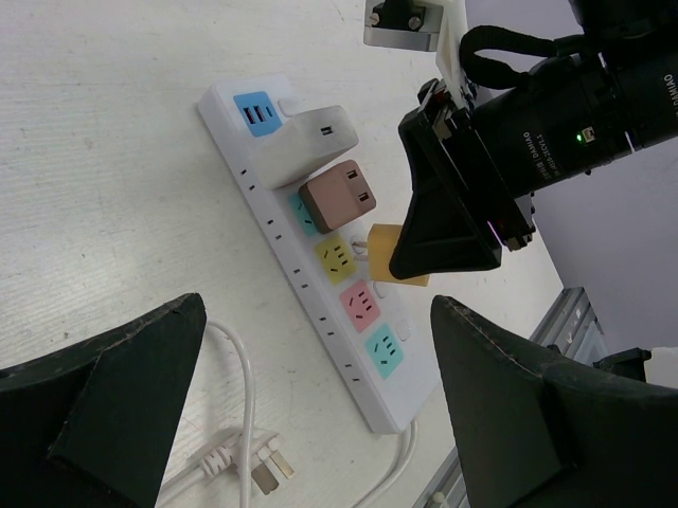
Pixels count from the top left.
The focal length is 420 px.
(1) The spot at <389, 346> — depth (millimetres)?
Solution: Approximately 338 mm.
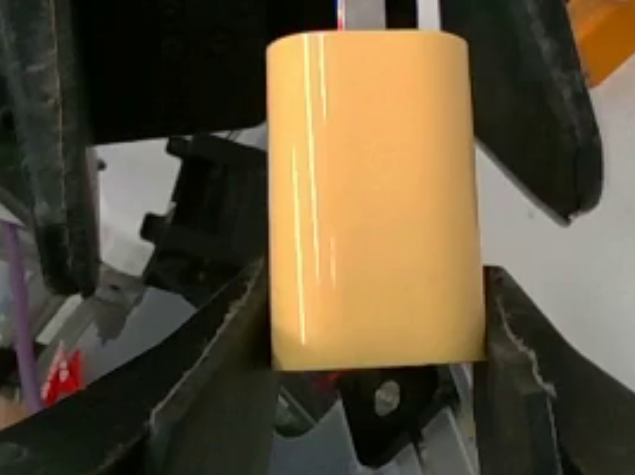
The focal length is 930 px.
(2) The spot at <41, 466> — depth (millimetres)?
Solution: Approximately 75 mm.
